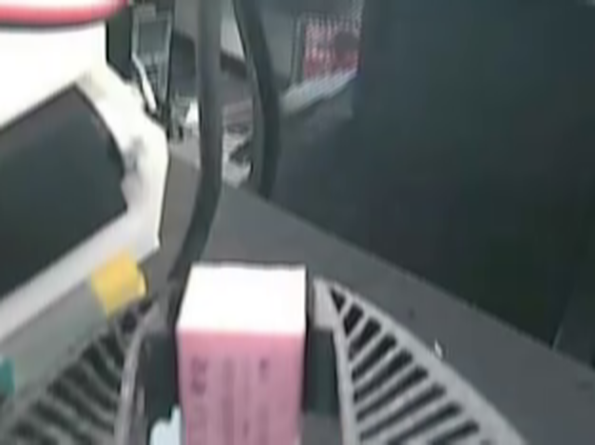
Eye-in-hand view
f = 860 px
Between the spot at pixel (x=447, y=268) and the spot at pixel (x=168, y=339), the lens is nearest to the spot at pixel (x=168, y=339).
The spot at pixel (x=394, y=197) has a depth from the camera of 71 cm.
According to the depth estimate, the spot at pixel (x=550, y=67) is 59 cm from the camera.
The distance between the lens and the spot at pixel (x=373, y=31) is 66 cm.
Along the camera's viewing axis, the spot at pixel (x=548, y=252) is 66 cm out.
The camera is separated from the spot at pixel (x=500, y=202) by 66 cm.
